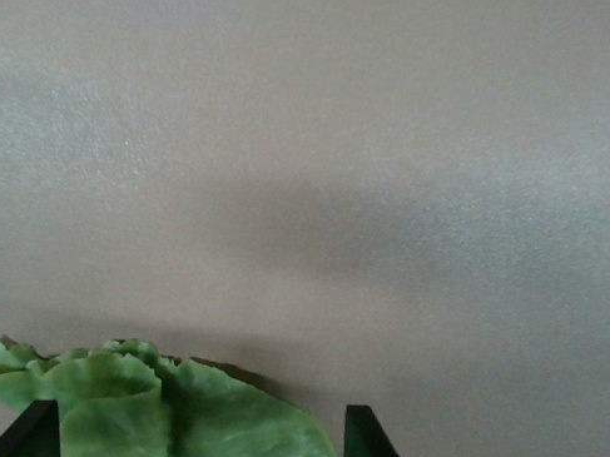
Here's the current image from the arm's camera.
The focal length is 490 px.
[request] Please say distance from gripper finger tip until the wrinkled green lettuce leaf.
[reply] Roughly 2.3 cm.
